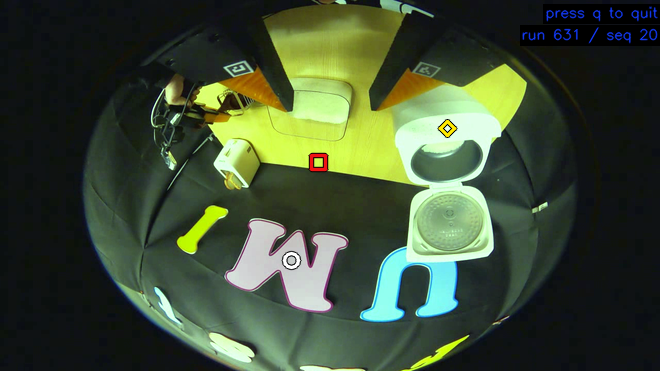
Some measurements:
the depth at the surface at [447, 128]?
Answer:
About 0.22 m.
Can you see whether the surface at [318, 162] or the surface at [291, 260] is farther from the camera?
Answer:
That would be the surface at [318, 162].
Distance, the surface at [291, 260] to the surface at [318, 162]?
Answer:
The distance is about 0.48 m.
